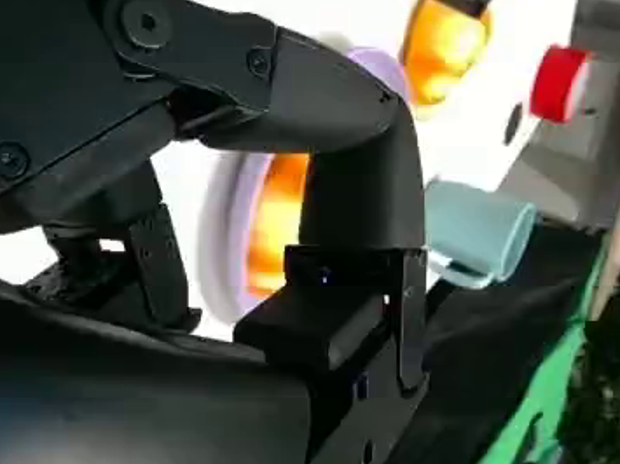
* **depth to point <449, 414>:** 1.0 meters
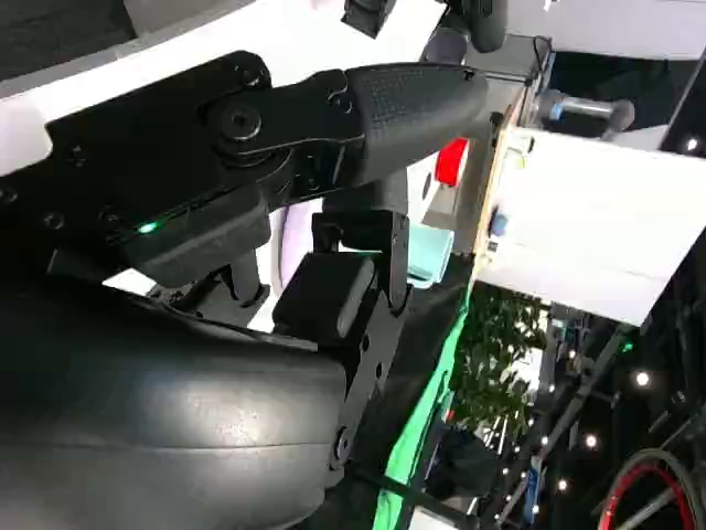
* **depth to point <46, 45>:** 0.9 meters
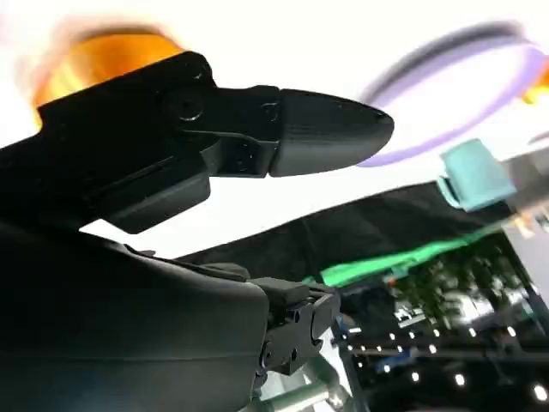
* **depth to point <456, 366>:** 4.7 meters
